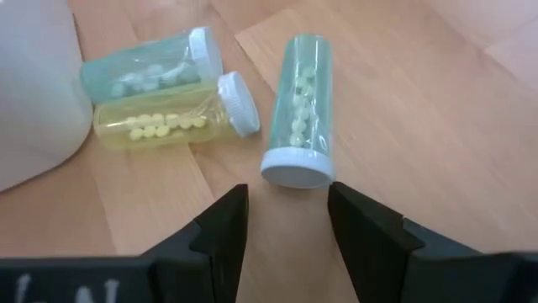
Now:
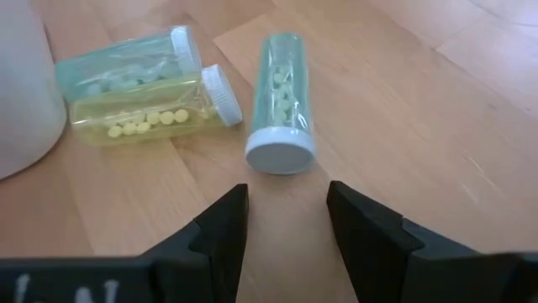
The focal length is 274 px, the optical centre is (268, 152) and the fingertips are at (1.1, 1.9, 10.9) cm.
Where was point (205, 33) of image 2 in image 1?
[228, 28]
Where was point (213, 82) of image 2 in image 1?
[229, 93]
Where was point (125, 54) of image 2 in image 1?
[146, 57]
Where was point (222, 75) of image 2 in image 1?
[239, 83]
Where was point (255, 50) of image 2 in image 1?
[278, 50]
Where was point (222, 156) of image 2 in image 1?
[237, 164]
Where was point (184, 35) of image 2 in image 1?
[202, 38]
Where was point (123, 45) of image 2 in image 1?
[145, 47]
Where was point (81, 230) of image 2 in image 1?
[105, 229]
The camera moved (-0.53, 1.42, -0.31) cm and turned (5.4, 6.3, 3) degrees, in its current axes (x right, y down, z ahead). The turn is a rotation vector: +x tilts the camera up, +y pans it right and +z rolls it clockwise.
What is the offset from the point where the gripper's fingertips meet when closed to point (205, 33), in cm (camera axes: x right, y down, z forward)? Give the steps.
Match in image 1: (228, 28)
Lens distortion: small
Without the rotation = (228, 28) rotated by (-5.4, -6.3, -3) degrees = (193, 58)
Parallax in y = 58 - 33 = 25 px
Pixels from centre = 58 - 152 = -94 px
Depth = (focal length * move down - pixels from centre * move ahead) / parallax = (274 * 1.42 - (-94) * (-0.31)) / 25 = (389.08 - 29.14) / 25 = 359.94 / 25 = 14.4 cm
Right of the camera = (x - centre x) * depth / focal length = (205 - 268) * 14.4 / 274 = -3.3 cm
Down from the camera = (y - centre y) * depth / focal length = (33 - 152) * 14.4 / 274 = -6.3 cm
Offset = (right, down, depth) - fingertips = (-3.3, -6.3, 14.4) - (1.1, 1.9, 10.9) = (-4.4, -8.2, 3.5) cm
Between the fingers? no
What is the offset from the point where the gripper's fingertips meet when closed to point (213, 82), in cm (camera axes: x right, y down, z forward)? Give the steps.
Match in image 1: (229, 93)
Lens distortion: small
Without the rotation = (229, 93) rotated by (-5.4, -6.3, -3) degrees = (196, 121)
Parallax in y = 121 - 82 = 39 px
Pixels from centre = 121 - 152 = -31 px
Depth = (focal length * move down - pixels from centre * move ahead) / parallax = (274 * 1.42 - (-31) * (-0.31)) / 39 = (389.08 - 9.61) / 39 = 379.47 / 39 = 9.7 cm
Right of the camera = (x - centre x) * depth / focal length = (213 - 268) * 9.7 / 274 = -1.9 cm
Down from the camera = (y - centre y) * depth / focal length = (82 - 152) * 9.7 / 274 = -2.5 cm
Offset = (right, down, depth) - fingertips = (-1.9, -2.5, 9.7) - (1.1, 1.9, 10.9) = (-3.0, -4.4, -1.2) cm
Between the fingers? no
